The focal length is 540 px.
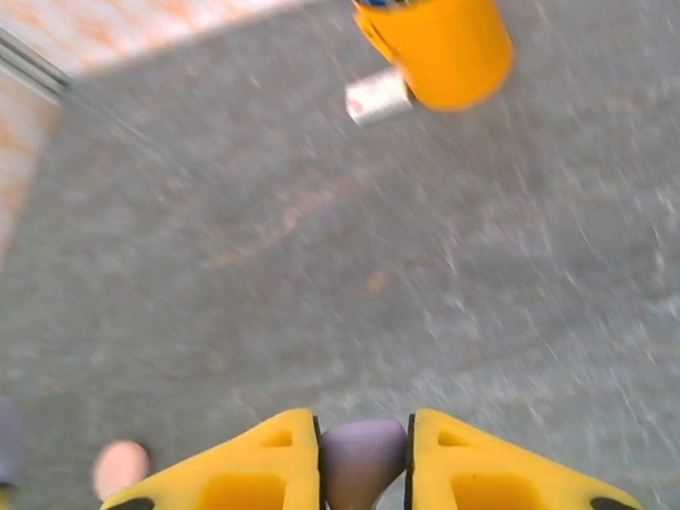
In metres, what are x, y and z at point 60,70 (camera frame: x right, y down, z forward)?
(-0.433, -0.287, 0.841)

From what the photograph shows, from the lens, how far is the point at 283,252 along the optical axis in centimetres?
47.4

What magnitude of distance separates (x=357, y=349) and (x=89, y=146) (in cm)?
49.9

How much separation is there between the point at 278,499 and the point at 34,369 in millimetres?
609

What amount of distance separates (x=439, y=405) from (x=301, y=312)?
0.14 m

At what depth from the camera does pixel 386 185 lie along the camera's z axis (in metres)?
0.45

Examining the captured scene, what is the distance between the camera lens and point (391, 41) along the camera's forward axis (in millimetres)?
384

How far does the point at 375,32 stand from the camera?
38.0cm

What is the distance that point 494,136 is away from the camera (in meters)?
0.41

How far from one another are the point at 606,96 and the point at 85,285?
54.2 cm

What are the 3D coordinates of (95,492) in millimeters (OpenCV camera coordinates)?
(-212, 207, 480)

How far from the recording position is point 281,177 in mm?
510

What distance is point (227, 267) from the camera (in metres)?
0.50

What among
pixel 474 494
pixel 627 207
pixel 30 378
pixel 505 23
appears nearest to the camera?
pixel 474 494

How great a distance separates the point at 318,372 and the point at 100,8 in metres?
0.59

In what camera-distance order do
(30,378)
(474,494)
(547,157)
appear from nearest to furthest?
(474,494) < (547,157) < (30,378)

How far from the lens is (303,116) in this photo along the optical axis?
0.53 metres

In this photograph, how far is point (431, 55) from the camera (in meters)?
0.38

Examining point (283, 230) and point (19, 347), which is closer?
point (283, 230)

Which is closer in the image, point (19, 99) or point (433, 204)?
point (433, 204)

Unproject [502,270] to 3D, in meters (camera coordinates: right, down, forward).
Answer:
(0.114, 0.011, 0.369)

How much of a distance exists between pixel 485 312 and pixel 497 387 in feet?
0.17

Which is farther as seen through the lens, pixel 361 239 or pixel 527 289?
pixel 361 239
